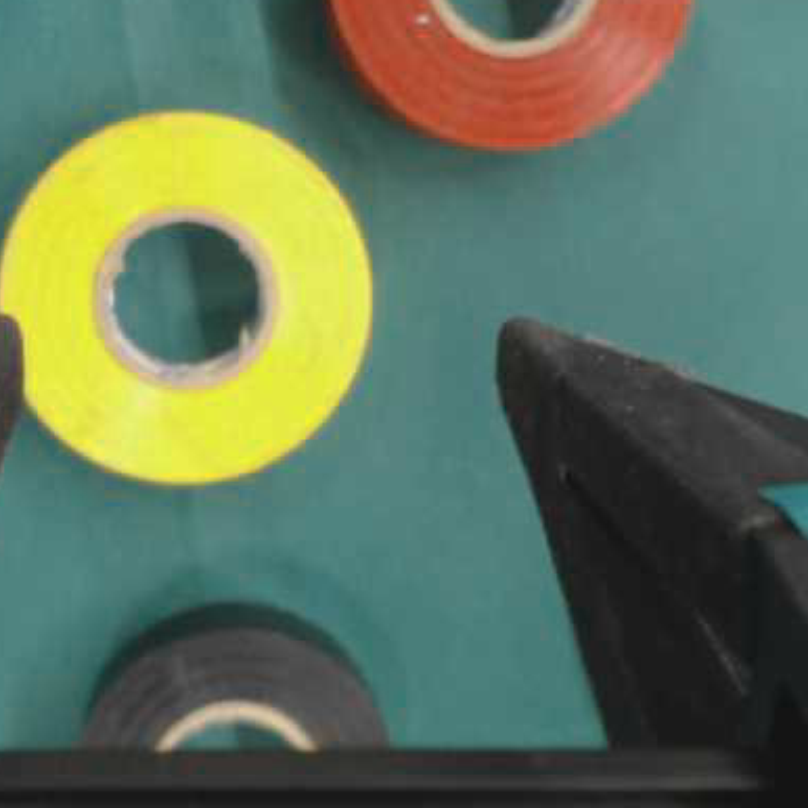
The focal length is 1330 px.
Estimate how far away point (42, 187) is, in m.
0.267
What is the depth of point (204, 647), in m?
0.275
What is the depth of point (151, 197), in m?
0.267
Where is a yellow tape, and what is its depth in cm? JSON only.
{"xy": [181, 425], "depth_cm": 27.0}
